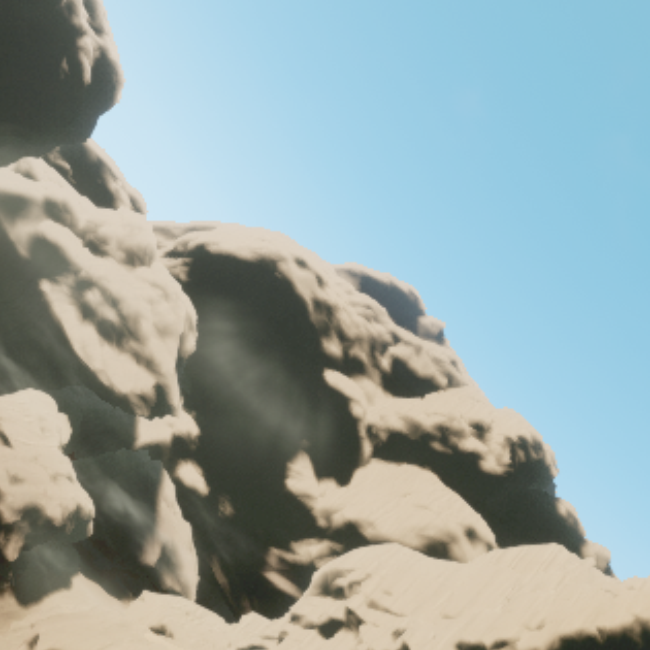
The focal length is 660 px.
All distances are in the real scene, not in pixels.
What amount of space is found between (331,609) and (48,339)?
4643cm

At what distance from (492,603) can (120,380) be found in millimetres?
47280

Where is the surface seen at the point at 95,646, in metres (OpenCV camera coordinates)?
(-15.41, 22.50, 49.85)

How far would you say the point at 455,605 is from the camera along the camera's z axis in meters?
58.8

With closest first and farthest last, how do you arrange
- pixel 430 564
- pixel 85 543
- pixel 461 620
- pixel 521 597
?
pixel 521 597 < pixel 461 620 < pixel 430 564 < pixel 85 543

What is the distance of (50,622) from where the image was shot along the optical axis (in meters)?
50.3

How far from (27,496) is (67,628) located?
41.6 ft

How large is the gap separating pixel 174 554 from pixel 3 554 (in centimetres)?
2969

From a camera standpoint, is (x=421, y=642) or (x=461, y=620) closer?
(x=421, y=642)

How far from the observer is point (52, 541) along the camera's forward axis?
64.0 m

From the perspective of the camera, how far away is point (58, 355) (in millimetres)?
85325

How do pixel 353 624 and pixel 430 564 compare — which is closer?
pixel 353 624

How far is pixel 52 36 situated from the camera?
202 feet

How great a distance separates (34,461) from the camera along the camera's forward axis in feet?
204

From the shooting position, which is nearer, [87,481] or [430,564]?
[430,564]

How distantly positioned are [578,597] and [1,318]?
70.7 meters

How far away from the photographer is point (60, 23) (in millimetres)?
62292

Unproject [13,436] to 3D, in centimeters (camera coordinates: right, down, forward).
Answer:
(-2562, 935, 6108)

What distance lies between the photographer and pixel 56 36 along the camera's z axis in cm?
6181

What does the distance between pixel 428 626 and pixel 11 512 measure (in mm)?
34255

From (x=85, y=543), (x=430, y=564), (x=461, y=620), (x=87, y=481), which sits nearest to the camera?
(x=461, y=620)

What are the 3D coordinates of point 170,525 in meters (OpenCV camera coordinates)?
(-17.42, 23.67, 82.82)

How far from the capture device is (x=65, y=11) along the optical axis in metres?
62.7
